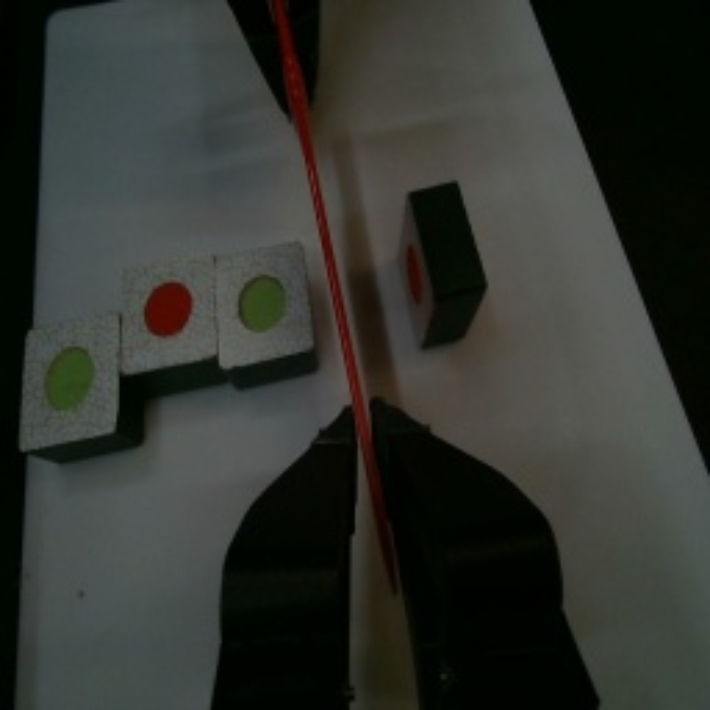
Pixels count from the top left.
How far away from the viewer does the white board at [167, 167] sit?
[a] 112 mm [b] 184 mm
-> b
i need the depth for the surface at [187, 459]
[a] 289 mm [b] 548 mm [c] 153 mm
-> c
How far from the white board at [167, 167] is the surface at [520, 209]?
[a] 151 mm [b] 312 mm
-> a
I need to know which of the surface at [664, 619] and the surface at [239, 62] is farther from the camera.
[a] the surface at [239, 62] [b] the surface at [664, 619]
-> a
Is the surface at [630, 442] farther from the camera than the surface at [520, 209], or is it the other way around?
[a] the surface at [520, 209] [b] the surface at [630, 442]
-> a
From the camera, how far is the surface at [320, 281]?
[a] 170 mm [b] 58 mm [c] 99 mm
-> a
The surface at [37, 106]: less than 300 mm from camera?
[a] Yes [b] No
-> a
Please compute the straight-line distance between the surface at [664, 619] and the surface at [630, 442].
[a] 25 mm [b] 44 mm [c] 139 mm [d] 79 mm
-> b
